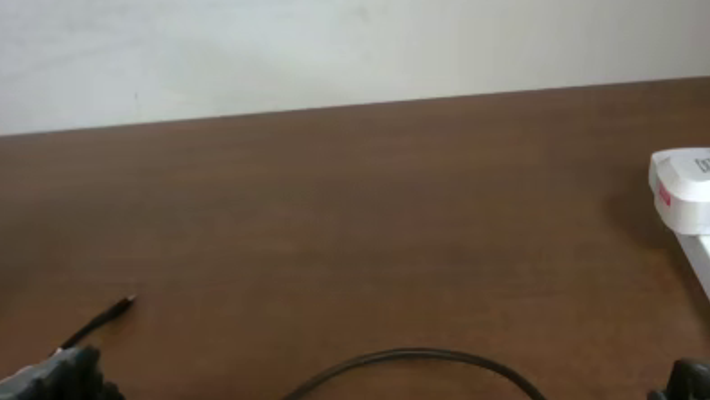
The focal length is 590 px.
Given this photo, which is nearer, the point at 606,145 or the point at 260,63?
the point at 606,145

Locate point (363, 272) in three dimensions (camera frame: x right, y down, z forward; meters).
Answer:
(0.006, 0.048, 0.393)

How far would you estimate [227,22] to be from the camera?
1.987 ft

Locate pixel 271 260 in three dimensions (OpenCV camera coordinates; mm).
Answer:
(-59, 42, 421)

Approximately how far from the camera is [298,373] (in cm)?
32.9

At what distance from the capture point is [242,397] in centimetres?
32.1

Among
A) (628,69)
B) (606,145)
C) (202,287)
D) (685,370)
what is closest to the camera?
(685,370)

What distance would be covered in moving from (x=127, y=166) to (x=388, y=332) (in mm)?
366

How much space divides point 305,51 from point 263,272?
0.289 metres

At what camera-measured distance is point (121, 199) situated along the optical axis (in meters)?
0.534

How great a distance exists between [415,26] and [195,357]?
385 mm

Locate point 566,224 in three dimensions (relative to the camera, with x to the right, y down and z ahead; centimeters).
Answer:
(14.8, 1.7, 40.2)

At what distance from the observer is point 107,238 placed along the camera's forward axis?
0.480 metres

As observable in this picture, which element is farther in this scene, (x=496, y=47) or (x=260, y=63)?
(x=260, y=63)

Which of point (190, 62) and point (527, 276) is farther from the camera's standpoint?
point (190, 62)

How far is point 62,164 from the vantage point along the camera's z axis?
0.621 metres

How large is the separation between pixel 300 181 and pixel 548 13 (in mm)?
294

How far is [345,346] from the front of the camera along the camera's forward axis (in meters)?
0.340

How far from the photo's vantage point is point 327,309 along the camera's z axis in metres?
0.369

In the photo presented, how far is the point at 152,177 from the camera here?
564mm

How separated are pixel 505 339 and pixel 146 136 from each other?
473 millimetres

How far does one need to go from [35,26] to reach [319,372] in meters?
0.531

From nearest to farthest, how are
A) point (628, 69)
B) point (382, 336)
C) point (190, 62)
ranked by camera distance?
point (382, 336) → point (628, 69) → point (190, 62)
